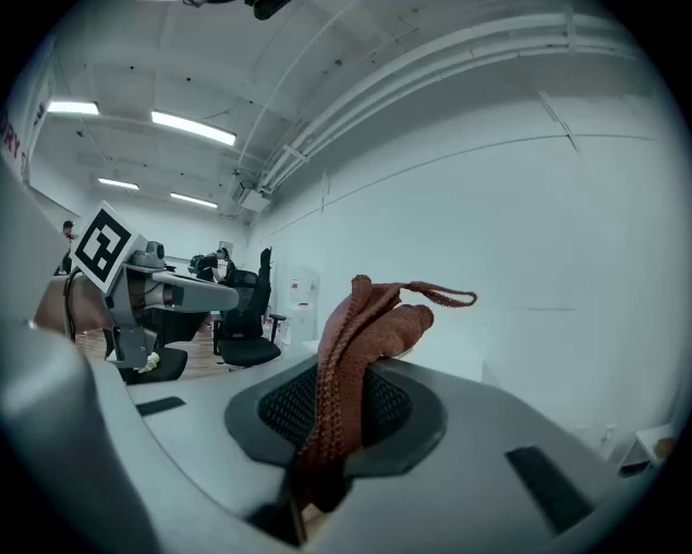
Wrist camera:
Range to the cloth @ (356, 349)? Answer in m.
0.08 m.
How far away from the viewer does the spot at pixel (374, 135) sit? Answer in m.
1.59 m.
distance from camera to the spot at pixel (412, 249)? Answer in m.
1.17 m.
